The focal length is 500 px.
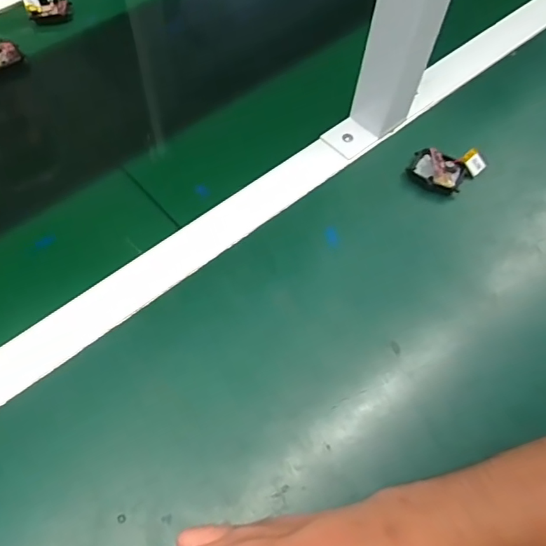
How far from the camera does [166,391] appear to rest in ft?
1.18

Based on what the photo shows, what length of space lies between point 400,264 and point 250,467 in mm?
201

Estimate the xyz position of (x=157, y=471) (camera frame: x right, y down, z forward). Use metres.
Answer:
(-0.077, 0.132, 0.334)

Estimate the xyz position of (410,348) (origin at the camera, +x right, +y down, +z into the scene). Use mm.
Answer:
(102, 56, 389)

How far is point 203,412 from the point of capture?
0.35m

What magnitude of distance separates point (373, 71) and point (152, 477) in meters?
0.37

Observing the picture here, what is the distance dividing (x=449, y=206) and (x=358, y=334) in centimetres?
14.9

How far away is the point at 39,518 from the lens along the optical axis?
0.32 meters

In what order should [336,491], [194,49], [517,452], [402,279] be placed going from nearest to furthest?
[517,452] → [336,491] → [402,279] → [194,49]

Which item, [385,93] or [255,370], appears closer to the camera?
[255,370]

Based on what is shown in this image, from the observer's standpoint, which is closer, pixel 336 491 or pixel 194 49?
pixel 336 491

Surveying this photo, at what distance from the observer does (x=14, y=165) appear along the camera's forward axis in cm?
98.3

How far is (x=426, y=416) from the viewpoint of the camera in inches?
14.34

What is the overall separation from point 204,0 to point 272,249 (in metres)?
0.48

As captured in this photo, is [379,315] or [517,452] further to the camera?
[379,315]

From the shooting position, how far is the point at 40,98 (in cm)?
92.9

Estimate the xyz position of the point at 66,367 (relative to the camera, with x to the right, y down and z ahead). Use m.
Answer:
(-0.153, 0.070, 0.363)

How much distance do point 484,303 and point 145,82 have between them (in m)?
0.66

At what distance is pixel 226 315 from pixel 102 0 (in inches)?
21.80

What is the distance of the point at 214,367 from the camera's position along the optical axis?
0.37 metres

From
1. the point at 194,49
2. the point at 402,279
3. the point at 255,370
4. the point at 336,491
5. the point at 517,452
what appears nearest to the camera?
the point at 517,452

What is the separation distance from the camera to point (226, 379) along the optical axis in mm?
368

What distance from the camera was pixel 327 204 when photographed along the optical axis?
1.479 feet
